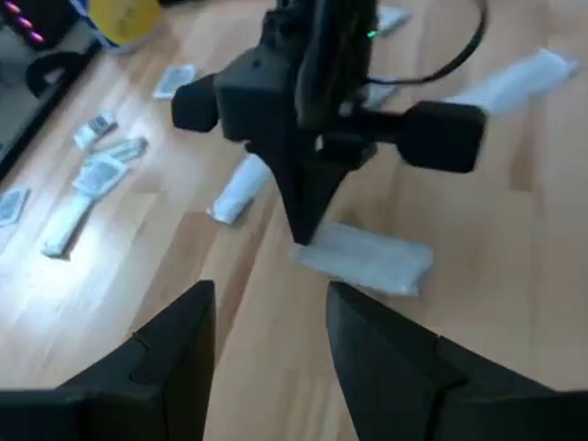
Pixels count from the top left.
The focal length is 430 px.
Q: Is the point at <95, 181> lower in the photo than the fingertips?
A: Nope
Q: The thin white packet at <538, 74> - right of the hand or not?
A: Yep
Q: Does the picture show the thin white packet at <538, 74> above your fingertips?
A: Yep
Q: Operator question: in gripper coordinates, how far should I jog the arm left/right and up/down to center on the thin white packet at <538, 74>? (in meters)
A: 0.223 m to the right / 0.058 m up
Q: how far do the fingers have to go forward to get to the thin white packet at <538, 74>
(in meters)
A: Roughly 0.252 m
